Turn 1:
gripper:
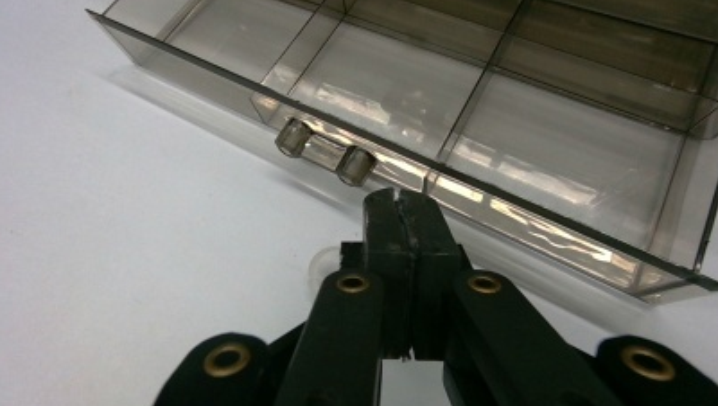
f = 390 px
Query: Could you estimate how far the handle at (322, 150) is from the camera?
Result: 5.3 in
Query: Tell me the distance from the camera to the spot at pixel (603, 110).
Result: 5.8 in
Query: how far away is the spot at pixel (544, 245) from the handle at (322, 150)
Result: 3.1 in
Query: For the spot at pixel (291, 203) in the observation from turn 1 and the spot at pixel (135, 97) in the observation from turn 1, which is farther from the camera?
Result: the spot at pixel (135, 97) in the observation from turn 1
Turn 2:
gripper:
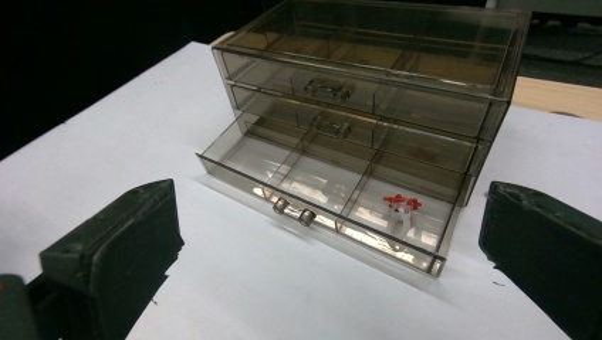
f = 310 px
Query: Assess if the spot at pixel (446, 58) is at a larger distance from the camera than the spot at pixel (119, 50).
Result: no
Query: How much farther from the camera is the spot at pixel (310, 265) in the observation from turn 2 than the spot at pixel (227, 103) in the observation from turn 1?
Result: 2.9 in
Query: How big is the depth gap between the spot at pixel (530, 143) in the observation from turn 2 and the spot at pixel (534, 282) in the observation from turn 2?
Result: 8.2 in
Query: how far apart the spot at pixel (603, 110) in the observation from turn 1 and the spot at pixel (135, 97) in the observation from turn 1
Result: 7.7 in
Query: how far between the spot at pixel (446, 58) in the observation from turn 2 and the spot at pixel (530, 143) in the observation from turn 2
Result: 4.3 in
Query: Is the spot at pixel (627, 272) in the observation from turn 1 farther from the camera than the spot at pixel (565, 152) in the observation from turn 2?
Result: no
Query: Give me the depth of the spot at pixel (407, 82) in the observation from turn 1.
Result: 6.4 in
